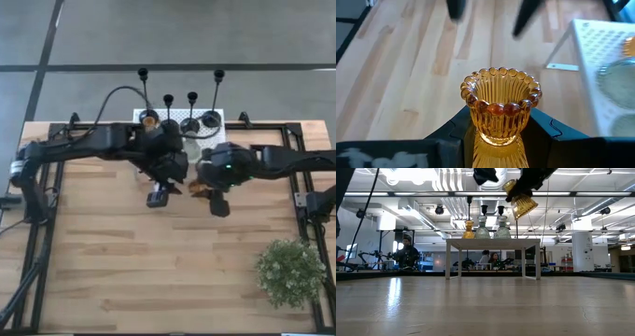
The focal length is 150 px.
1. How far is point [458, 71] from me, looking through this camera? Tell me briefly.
I'd estimate 37.0 cm.
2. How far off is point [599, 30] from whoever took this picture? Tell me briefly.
25.1 cm, roughly.
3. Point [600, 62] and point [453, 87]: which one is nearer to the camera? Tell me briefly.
Point [600, 62], I think.
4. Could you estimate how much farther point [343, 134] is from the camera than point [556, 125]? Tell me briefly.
Roughly 23.0 cm farther from the camera.
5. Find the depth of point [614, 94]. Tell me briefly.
Depth: 19.4 cm.
